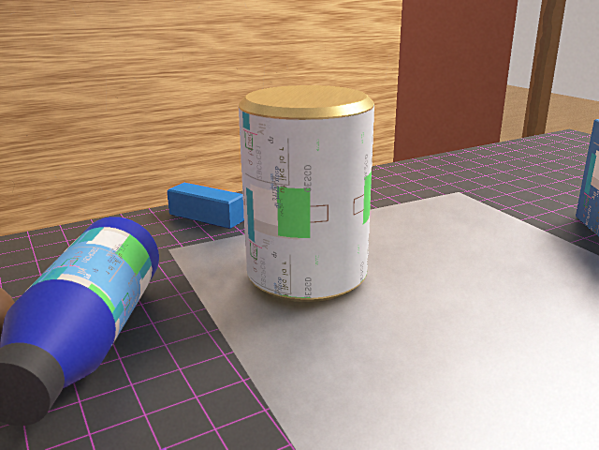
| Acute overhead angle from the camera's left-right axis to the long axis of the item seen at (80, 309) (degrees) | 87 |
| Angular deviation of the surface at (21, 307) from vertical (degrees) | 58 |
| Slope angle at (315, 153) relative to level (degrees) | 90 |
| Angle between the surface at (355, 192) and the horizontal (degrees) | 90 |
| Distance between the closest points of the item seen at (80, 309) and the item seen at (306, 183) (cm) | 5.1 |
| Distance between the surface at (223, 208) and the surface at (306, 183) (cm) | 13.8 |
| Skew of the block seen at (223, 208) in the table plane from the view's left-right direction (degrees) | 30 |
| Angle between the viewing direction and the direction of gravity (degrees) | 67 |
